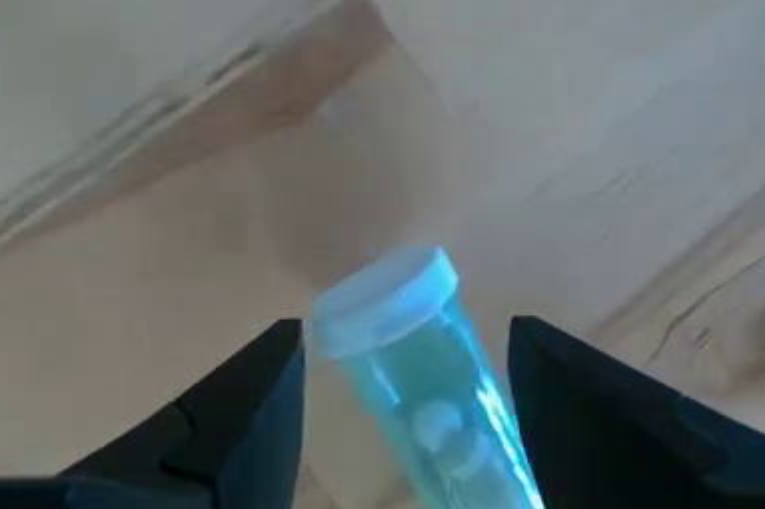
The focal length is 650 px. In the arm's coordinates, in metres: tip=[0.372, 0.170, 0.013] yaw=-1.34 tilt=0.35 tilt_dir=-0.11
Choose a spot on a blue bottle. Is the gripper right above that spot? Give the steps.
Blue bottle: pixel (428, 412)
Going straight down, the gripper lands at: (410, 332)
Offset right in the picture: about 0.004 m
Offset up in the picture: about -0.016 m
Picture right, in the arm's axes = (cos(yaw), sin(yaw)) = (cos(-1.34), sin(-1.34)) = (0.229, -0.973)
Picture up, in the arm's axes = (-sin(yaw), cos(yaw)) = (0.973, 0.229)
Move = offset right * picture right + offset up * picture up = 0.004 * (0.229, -0.973) + (-0.016) * (0.973, 0.229) = (-0.015, -0.008) m
Goal = tip + move = (0.372, 0.170) + (-0.015, -0.008) = (0.357, 0.162) m
Length of the move = sqrt((-0.015)^2 + (-0.008)^2) = 0.017 m
Lined up (within 0.02 m)? 0.017 < 0.02, so yes
